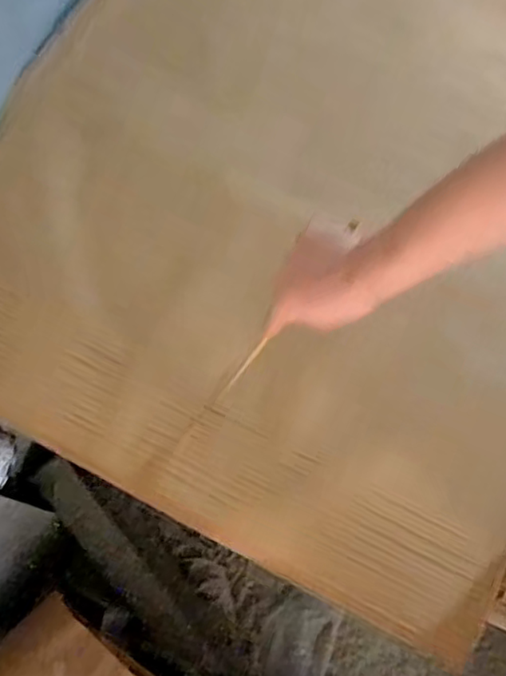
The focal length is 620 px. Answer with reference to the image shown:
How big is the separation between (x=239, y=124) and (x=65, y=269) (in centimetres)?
27.9

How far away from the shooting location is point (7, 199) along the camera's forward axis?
775 millimetres

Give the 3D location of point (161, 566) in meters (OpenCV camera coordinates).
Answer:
(-0.162, 0.422, 1.148)

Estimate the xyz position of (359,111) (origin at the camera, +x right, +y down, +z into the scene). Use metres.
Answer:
(0.139, -0.286, 0.791)

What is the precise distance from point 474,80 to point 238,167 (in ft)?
1.044

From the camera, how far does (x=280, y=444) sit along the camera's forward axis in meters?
0.650

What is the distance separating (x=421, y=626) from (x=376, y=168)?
0.523 m

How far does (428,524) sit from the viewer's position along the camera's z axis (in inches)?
23.90

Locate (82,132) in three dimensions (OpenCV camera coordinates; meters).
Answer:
(-0.202, -0.249, 0.791)

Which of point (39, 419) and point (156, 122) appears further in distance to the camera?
point (156, 122)

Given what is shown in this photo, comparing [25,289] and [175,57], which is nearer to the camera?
[25,289]

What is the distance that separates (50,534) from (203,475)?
1.950 feet

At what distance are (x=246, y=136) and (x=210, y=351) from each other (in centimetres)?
28.8

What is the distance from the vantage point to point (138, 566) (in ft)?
3.742

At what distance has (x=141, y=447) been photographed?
0.654 m

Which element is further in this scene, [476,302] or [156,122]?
[156,122]

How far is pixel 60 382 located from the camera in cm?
67.8

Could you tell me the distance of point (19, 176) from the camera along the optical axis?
2.576 feet

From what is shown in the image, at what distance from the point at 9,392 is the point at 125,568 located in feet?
1.913

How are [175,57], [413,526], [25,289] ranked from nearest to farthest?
[413,526] < [25,289] < [175,57]

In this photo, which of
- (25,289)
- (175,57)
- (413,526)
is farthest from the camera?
(175,57)

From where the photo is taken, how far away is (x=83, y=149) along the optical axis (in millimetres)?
785

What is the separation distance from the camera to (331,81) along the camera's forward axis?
2.629 ft
